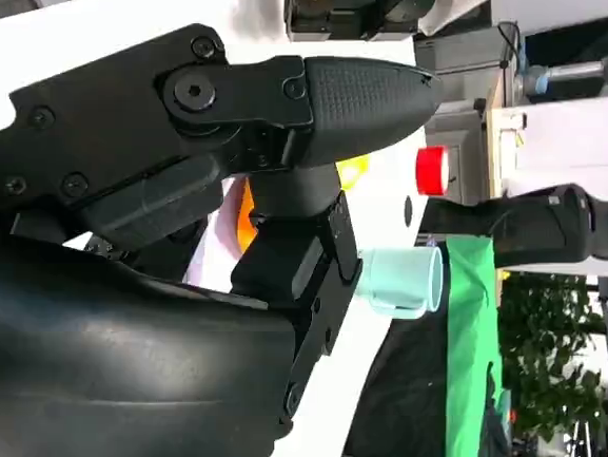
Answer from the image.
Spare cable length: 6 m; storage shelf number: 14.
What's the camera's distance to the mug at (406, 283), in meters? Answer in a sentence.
Its depth is about 0.48 m.
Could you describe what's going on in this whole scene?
A black robotic gripper fills much of the view, reaching over a white tabletop. A pale aqua mug, a red cylindrical object and some yellow and orange items are on the table. Green and black material, a leafy plant and other equipment can be seen toward the side.
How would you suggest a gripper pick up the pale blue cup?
Gently, by its handle or rim.
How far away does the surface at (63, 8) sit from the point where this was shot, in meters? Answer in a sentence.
The surface at (63, 8) sits about 0.18 m away.
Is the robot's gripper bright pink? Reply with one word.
No
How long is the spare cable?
6 m
